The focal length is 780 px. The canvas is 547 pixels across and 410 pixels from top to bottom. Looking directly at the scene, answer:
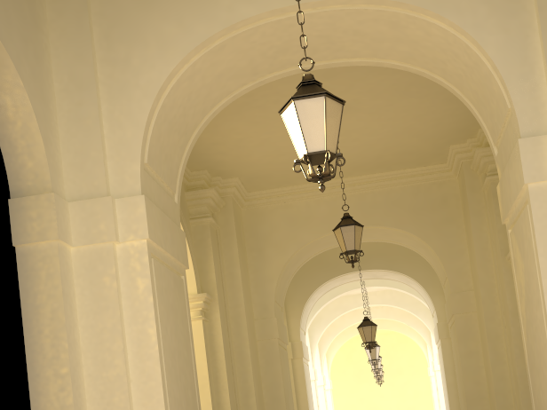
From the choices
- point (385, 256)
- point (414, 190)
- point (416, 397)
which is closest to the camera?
point (414, 190)

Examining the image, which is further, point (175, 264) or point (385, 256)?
point (385, 256)

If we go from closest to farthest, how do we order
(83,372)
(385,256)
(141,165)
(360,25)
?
(83,372) < (141,165) < (360,25) < (385,256)

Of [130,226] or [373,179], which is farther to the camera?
[373,179]

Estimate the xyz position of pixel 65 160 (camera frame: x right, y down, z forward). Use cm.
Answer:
(-197, -39, 782)

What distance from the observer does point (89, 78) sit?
26.3ft

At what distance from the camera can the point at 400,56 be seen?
8.89 m

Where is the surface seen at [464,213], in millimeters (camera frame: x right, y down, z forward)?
(3783, 150, 15497)

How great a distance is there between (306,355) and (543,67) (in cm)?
1438

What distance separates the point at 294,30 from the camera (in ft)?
27.8

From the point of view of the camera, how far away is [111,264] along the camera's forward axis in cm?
748

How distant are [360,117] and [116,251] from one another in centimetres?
666

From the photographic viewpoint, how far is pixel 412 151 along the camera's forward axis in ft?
49.5

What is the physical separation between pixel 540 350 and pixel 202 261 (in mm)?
8220

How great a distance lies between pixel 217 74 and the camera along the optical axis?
870 cm

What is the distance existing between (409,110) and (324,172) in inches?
306

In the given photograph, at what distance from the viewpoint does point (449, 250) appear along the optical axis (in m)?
15.6

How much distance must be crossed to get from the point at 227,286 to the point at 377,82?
511cm

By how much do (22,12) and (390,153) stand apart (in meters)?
8.64

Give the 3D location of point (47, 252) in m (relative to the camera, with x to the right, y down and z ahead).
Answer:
(-2.04, 0.44, 7.28)

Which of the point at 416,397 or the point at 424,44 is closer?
the point at 424,44

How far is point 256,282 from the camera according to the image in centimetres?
1606

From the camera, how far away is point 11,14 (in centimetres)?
737
